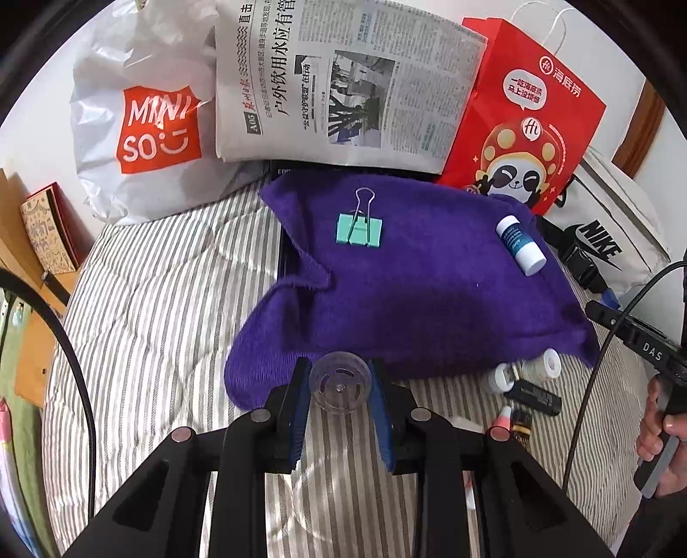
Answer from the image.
**What depth would a depth sensor at the camera report for point (169, 340) (mm)? Number only.**
177

**depth from camera for point (429, 343)
Use mm. Number only.**
201

**Quick one: point (135, 412) or point (244, 205), which is farther out from the camera?**
point (244, 205)

**What is the depth value of point (462, 210) (mm)? Number only.**
297

**Guess how far point (292, 504) is from the lens. Use mm. Number only.**
128

**How far would I have to move to get from point (135, 412) to point (244, 205) in a straight line (mm)? Number only.**
235

**Give the depth of point (161, 368) relative to the camera. Use mm. Number only.**
164

**Length of the straight line joining point (292, 504) and point (169, 340) (mm)? Number only.**
151

